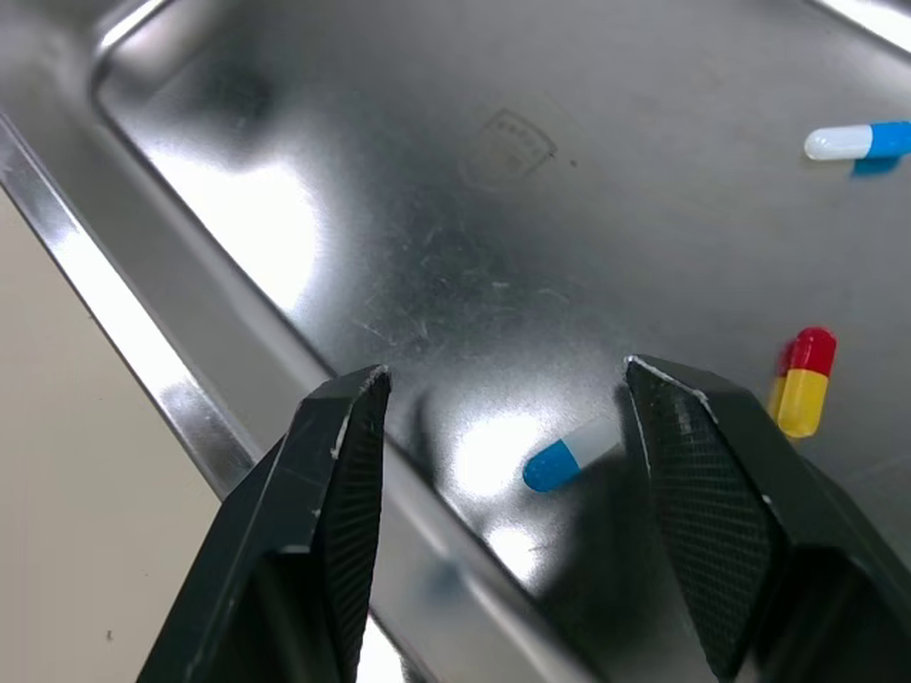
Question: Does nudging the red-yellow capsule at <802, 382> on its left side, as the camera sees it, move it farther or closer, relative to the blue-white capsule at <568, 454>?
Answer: Farther

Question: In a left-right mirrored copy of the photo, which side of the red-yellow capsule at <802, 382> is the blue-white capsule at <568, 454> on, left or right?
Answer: Right

